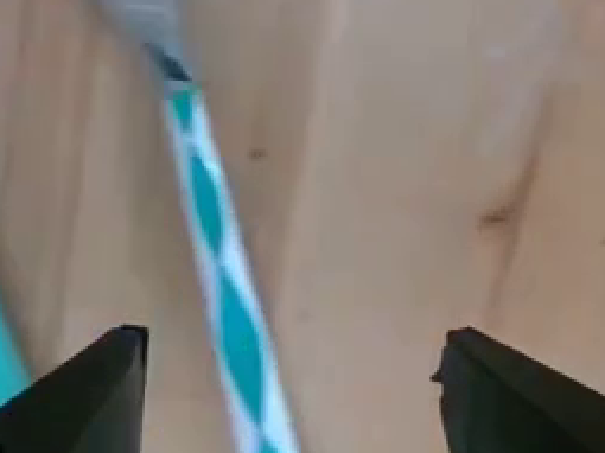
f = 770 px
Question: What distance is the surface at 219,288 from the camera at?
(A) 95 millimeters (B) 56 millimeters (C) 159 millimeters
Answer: (C)

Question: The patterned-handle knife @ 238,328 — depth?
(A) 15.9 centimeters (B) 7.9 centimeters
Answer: (A)

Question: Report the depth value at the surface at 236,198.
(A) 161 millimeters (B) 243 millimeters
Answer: (A)

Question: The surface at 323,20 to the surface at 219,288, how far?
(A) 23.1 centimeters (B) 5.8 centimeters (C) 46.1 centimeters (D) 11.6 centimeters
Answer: (B)

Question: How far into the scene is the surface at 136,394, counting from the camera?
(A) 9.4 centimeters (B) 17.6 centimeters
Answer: (A)

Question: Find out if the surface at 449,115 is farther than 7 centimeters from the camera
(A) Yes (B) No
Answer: (A)

